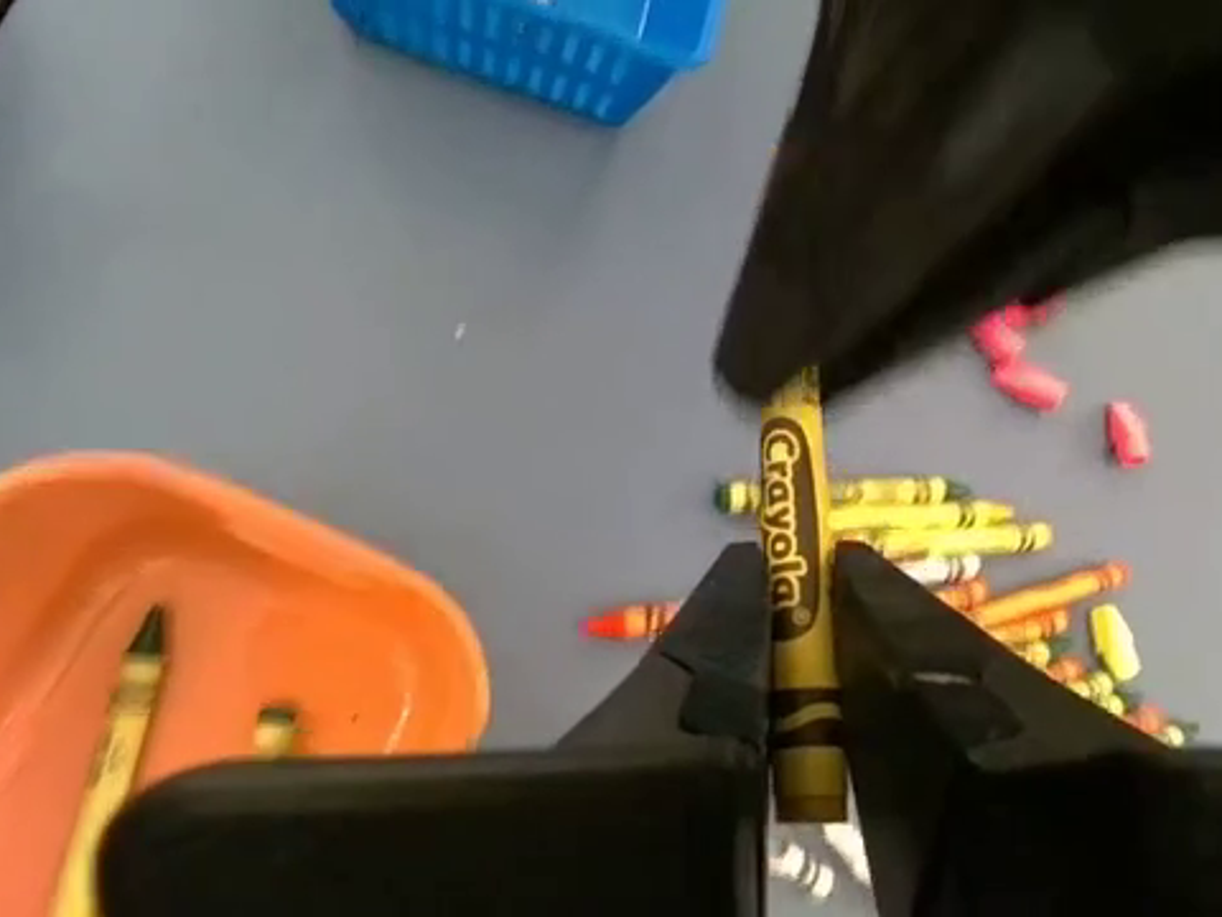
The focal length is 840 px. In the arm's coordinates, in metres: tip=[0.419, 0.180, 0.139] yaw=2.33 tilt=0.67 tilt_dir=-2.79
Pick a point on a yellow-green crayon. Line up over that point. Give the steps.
Yellow-green crayon: pixel (798, 538)
Spot straight below the gripper: (615, 630)
Gap right in the picture ≈ -0.004 m
Gap up in the picture ≈ 0.006 m
Picture right, in the arm's axes = (cos(yaw), sin(yaw)) = (cos(2.33), sin(2.33)) = (-0.688, 0.725)
Picture up, in the arm's axes = (-sin(yaw), cos(yaw)) = (-0.725, -0.688)
Move = gap right · picture right + gap up · picture up = -0.004 · (-0.688, 0.725) + 0.006 · (-0.725, -0.688) = (-0.002, -0.007) m
Target = tip + move = (0.419, 0.180) + (-0.002, -0.007) = (0.417, 0.173) m
Length of the move = √((-0.002)² + (-0.007)²) = 0.007 m
Lined up to begin with (within 0.02 m)? 0.007 < 0.02, so yes
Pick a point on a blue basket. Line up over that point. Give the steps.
Blue basket: pixel (586, 54)
Spot straight below the gripper: (615, 630)
Gap right in the picture ≈ -0.020 m
Gap up in the picture ≈ 0.152 m
Picture right, in the arm's axes = (cos(yaw), sin(yaw)) = (cos(2.33), sin(2.33)) = (-0.688, 0.725)
Picture up, in the arm's axes = (-sin(yaw), cos(yaw)) = (-0.725, -0.688)
Move = gap right · picture right + gap up · picture up = -0.020 · (-0.688, 0.725) + 0.152 · (-0.725, -0.688) = (-0.096, -0.119) m
Target = tip + move = (0.419, 0.180) + (-0.096, -0.119) = (0.323, 0.061) m
Length of the move = √((-0.096)² + (-0.119)²) = 0.153 m
Lined up to begin with (within 0.02 m)? 0.153 ≥ 0.02, so no
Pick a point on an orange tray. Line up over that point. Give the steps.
Orange tray: pixel (100, 533)
Spot straight below the gripper: (615, 630)
Gap right in the picture ≈ -0.121 m
Gap up in the picture ≈ 0.018 m
Picture right, in the arm's axes = (cos(yaw), sin(yaw)) = (cos(2.33), sin(2.33)) = (-0.688, 0.725)
Picture up, in the arm's axes = (-sin(yaw), cos(yaw)) = (-0.725, -0.688)
Move = gap right · picture right + gap up · picture up = -0.121 · (-0.688, 0.725) + 0.018 · (-0.725, -0.688) = (0.070, -0.100) m
Target = tip + move = (0.419, 0.180) + (0.070, -0.100) = (0.489, 0.080) m
Length of the move = √(0.070² + (-0.100)²) = 0.122 m
Lined up to begin with (within 0.02 m)? 0.122 ≥ 0.02, so no
